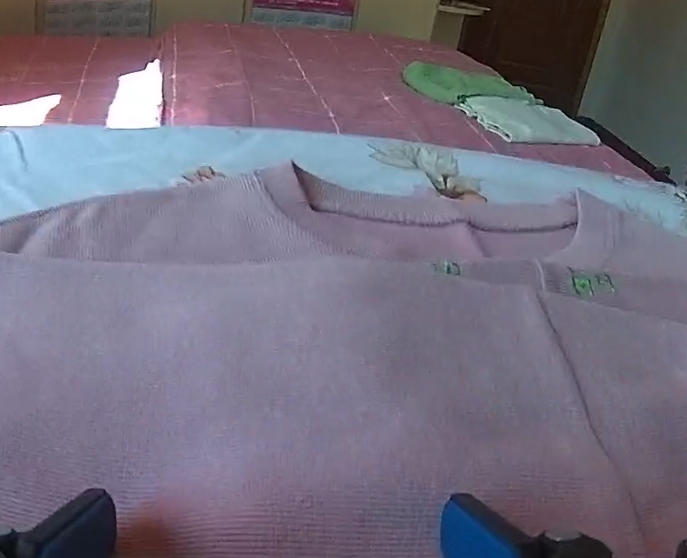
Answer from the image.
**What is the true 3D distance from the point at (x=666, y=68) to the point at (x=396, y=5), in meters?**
1.44 meters

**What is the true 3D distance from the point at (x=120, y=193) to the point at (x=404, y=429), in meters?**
0.17 meters

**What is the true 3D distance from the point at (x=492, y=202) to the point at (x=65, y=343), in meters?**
0.23 meters

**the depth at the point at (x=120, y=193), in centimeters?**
28 centimeters

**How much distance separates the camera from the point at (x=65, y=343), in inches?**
7 inches

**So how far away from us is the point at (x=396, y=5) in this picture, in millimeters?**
2326 millimeters

